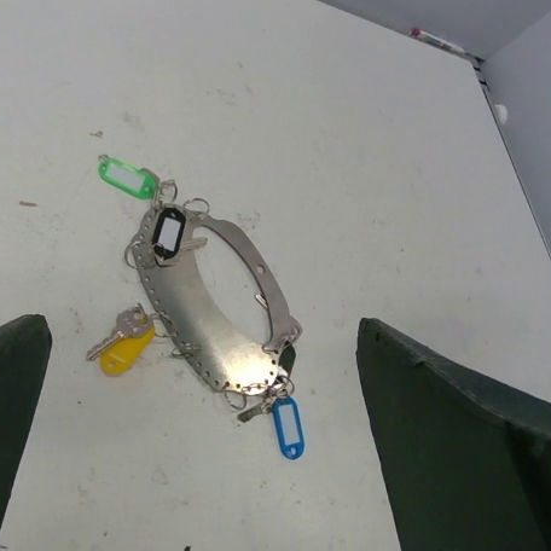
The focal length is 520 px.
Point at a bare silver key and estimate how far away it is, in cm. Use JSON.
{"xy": [131, 320], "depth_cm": 37.9}
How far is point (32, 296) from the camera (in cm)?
35.7
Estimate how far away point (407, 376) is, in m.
0.109
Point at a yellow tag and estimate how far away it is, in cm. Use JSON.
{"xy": [121, 354], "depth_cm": 36.3}
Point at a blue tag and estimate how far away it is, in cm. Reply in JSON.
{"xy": [284, 409], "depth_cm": 41.7}
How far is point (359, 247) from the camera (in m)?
0.542
